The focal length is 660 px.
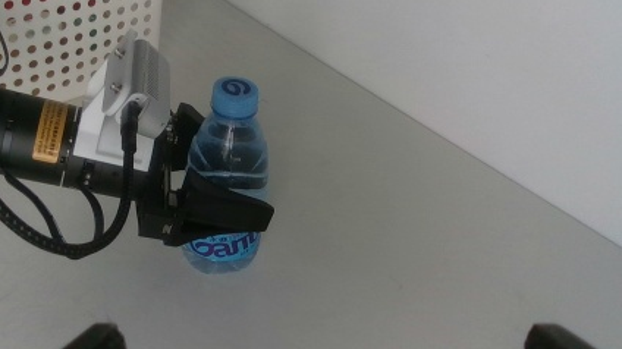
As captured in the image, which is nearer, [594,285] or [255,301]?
[255,301]

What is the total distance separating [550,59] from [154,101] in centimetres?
38.7

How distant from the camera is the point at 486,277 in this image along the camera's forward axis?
0.602 m

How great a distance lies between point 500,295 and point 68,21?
45.6 cm

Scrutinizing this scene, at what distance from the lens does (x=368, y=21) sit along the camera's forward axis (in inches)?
28.74

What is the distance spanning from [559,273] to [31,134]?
47.3 cm

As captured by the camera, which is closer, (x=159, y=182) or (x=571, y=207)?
(x=159, y=182)

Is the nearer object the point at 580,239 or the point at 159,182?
the point at 159,182

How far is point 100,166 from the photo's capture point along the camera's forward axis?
1.336 feet

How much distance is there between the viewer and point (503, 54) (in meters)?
0.645

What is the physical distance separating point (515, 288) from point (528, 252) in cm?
5.2

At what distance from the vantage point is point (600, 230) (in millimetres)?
662

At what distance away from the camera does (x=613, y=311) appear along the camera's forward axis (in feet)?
1.960

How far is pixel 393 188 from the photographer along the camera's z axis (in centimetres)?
67.3

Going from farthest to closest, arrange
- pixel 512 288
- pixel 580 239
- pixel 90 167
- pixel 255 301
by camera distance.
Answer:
1. pixel 580 239
2. pixel 512 288
3. pixel 255 301
4. pixel 90 167

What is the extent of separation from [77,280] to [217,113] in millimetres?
189

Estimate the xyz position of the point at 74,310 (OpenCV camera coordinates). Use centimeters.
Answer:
(-18.0, 10.3, 49.9)

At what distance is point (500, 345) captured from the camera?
0.547 meters

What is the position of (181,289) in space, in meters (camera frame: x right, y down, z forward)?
(-0.105, 0.093, 0.533)

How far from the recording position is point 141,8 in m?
0.650

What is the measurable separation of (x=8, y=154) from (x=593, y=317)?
1.603 ft

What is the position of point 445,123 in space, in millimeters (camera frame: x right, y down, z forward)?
(145, -55, 724)

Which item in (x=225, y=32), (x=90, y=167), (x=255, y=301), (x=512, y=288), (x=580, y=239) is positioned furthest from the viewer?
(x=225, y=32)
